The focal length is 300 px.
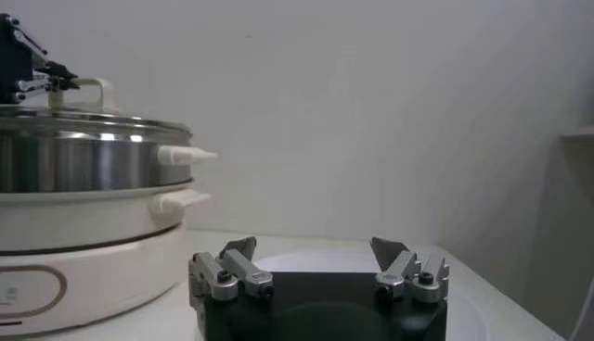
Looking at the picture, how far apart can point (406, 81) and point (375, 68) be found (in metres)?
0.076

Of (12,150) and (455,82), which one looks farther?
(455,82)

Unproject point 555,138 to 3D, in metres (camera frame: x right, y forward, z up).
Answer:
(0.567, 0.669, 0.074)

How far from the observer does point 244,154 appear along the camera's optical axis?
71.2 centimetres

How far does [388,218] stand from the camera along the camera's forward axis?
707mm

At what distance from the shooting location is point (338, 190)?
2.318 ft

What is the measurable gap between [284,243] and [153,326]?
1.134 ft

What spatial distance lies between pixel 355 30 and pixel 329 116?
197 millimetres

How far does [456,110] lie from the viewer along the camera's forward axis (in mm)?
675

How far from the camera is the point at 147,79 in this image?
2.337 feet

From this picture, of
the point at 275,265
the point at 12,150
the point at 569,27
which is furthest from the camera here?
the point at 569,27

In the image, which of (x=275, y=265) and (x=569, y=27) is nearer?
(x=275, y=265)

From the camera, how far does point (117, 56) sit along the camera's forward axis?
71.2cm

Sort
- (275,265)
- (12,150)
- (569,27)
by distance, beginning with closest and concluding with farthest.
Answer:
1. (12,150)
2. (275,265)
3. (569,27)

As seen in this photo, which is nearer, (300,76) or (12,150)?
(12,150)

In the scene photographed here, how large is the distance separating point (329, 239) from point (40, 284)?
0.526 metres

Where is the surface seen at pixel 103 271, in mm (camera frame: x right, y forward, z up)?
(-214, 328, -108)

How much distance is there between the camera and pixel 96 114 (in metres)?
0.314

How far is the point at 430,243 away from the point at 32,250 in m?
0.705

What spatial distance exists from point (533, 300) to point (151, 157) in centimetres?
86.5

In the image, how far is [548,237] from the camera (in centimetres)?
69.1

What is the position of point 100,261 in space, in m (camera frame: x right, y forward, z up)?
(-0.216, 0.326, -0.097)

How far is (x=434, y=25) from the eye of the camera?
66.0cm
